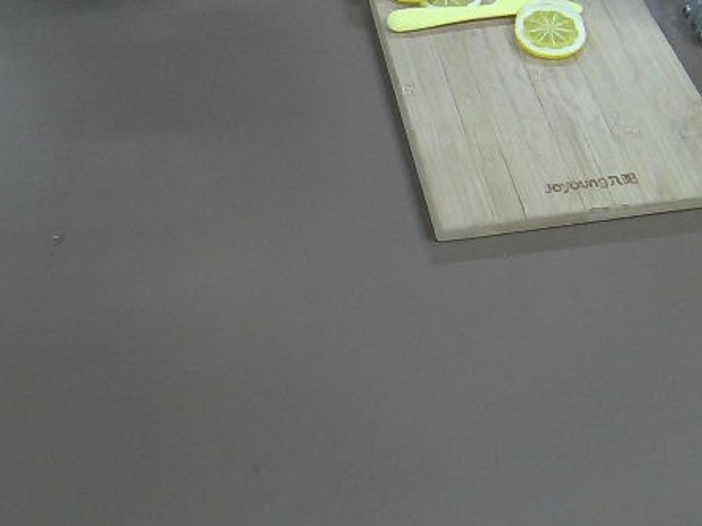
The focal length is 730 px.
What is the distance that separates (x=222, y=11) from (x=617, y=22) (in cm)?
35.4

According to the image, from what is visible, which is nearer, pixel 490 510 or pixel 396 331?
pixel 490 510

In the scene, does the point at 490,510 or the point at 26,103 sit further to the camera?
the point at 26,103

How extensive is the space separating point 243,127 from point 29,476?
0.317 m

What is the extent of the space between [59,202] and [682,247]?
0.468 metres

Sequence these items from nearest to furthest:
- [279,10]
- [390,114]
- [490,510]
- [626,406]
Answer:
[490,510] → [626,406] → [390,114] → [279,10]

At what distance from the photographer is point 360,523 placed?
42.8 cm

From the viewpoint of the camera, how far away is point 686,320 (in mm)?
511

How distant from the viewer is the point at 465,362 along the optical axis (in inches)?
19.30

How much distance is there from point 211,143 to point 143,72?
0.358 feet

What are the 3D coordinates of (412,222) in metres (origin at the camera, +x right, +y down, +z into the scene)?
(0.046, -0.030, 0.555)

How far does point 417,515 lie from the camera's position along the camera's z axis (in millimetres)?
431

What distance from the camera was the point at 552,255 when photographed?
54.0cm

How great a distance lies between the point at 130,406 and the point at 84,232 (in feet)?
0.499

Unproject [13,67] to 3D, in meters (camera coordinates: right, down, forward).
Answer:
(-0.301, -0.174, 0.647)

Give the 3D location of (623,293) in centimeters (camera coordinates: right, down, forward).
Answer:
(19.0, 2.2, 52.2)

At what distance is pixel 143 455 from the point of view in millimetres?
448

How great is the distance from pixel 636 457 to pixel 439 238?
0.196m

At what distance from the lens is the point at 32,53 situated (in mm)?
659

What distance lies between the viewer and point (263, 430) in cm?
46.0

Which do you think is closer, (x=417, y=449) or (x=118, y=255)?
(x=417, y=449)

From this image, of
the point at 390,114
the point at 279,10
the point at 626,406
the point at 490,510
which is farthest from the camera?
the point at 279,10

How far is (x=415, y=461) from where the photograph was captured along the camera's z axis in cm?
45.0
